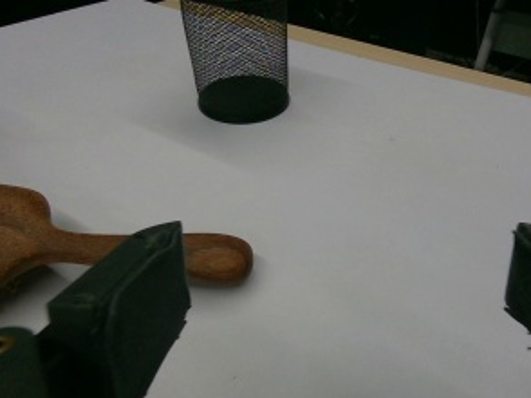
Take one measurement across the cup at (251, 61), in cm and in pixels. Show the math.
True size ≈ 7.4 cm
Edge pixels: (192, 61), (286, 61)
Size in pixels = 286 - 192 = 94 px
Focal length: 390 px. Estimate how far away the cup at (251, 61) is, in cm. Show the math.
Depth = focal length * true size / size in pixels = 390 * 7.4 / 94 = 30.7 cm
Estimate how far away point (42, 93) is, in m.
0.364
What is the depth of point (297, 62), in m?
0.428
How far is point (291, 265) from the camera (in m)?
0.222
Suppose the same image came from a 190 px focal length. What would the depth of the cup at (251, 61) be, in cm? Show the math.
Depth = focal length * true size / size in pixels = 190 * 7.4 / 94 = 15.0 cm
